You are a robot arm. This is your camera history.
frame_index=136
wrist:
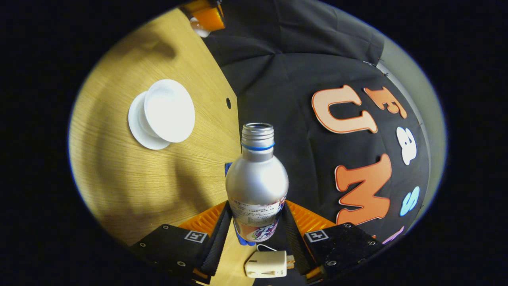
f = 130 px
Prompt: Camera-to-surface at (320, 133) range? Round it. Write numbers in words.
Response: forty-three centimetres

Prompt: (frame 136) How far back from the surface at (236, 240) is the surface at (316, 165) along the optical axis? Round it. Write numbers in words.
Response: twelve centimetres

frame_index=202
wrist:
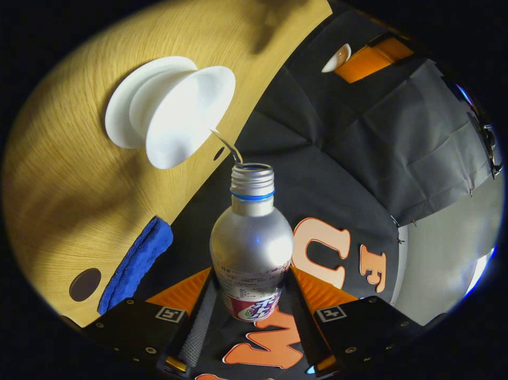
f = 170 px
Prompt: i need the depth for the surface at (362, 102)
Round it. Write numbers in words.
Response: sixty centimetres

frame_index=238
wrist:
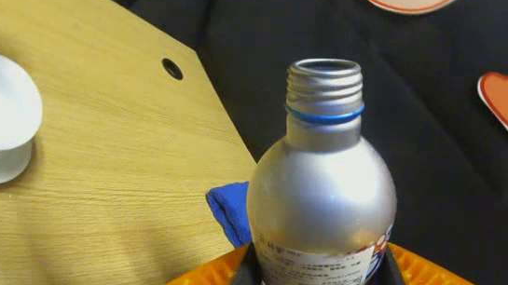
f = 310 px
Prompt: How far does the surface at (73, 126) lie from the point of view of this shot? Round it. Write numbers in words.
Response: twenty-seven centimetres

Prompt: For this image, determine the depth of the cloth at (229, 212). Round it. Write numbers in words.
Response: thirty centimetres

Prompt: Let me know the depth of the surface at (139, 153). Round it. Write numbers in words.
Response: thirty-one centimetres

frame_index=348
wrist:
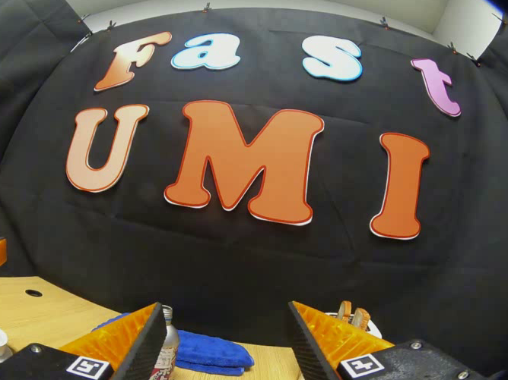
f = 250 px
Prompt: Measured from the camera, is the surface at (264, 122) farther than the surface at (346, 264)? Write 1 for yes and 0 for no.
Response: 1

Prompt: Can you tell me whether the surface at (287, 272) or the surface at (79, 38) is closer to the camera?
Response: the surface at (287, 272)

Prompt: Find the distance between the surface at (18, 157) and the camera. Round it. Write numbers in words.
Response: fifty-three centimetres

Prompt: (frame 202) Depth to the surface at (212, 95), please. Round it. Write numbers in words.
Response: ten centimetres

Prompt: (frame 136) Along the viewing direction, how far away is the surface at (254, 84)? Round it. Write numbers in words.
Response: fifty-five centimetres

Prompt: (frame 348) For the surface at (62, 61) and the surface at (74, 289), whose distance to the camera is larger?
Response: the surface at (62, 61)

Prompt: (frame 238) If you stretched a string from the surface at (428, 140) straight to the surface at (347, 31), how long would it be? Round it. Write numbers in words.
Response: twenty-three centimetres

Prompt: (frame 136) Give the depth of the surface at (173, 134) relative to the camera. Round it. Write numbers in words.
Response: eleven centimetres

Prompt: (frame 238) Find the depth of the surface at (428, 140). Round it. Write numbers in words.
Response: thirty-four centimetres

